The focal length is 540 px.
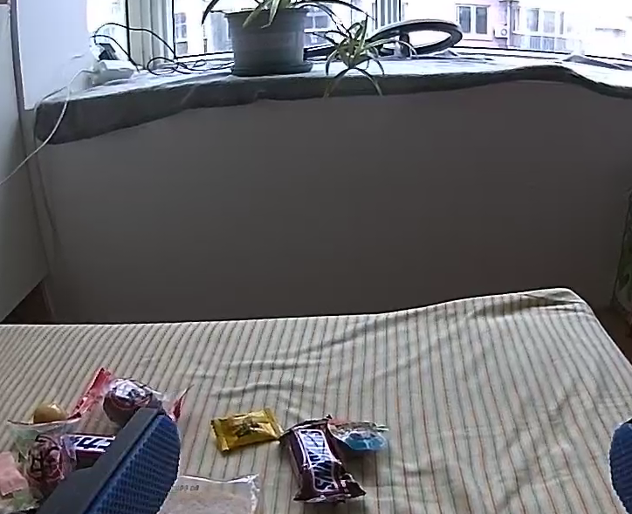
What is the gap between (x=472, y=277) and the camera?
93.1 centimetres

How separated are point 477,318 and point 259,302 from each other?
0.542 meters

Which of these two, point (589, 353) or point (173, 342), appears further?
point (173, 342)

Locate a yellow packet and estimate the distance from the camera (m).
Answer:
(246,428), 0.359 m

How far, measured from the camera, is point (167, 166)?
2.878 feet

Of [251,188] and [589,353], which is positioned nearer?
[589,353]

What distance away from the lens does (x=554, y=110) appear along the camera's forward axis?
80.6 centimetres

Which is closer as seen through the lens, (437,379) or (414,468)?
(414,468)

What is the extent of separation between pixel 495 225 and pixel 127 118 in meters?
0.656

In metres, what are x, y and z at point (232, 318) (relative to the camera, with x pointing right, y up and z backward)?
(-0.154, -0.112, -0.976)

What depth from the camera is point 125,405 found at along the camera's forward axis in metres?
0.364

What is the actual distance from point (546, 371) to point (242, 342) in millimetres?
262

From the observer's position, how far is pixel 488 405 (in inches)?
14.69

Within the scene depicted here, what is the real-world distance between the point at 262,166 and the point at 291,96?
123 millimetres

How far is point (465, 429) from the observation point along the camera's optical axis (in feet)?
1.157

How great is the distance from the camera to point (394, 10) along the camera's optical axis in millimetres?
1460

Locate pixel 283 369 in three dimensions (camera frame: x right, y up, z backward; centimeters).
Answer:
(-2.8, -9.2, -43.5)

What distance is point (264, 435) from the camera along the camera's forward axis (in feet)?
1.181

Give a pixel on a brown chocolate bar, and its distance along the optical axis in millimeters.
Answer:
(323, 462), 312 millimeters
